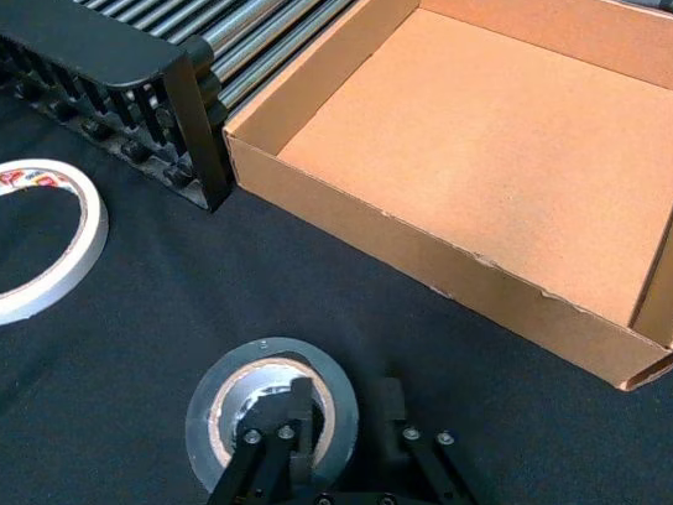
**Question:** Estimate how far from the lens pixel column 146, row 6 is.
**Answer:** ~0.336 meters

**Question:** How far away from the viewer does pixel column 62, row 292 sit?
**Answer:** ~0.219 meters

**Question:** Given pixel column 58, row 492 and pixel column 35, row 135, return the one farther from the camera.
**Answer:** pixel column 35, row 135

**Question:** How far is pixel column 405, row 237 from me, looking through this camera?
**Answer:** ~0.204 meters

